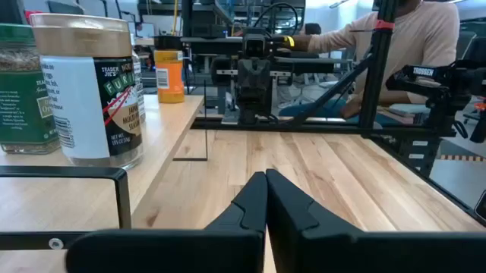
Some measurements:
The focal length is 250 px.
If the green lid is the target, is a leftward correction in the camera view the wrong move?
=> No
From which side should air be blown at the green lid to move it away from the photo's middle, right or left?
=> Right
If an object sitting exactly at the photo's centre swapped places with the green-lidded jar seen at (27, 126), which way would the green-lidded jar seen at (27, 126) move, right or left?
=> Right
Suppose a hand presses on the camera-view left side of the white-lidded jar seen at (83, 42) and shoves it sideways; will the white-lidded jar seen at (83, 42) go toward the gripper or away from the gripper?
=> Toward the gripper
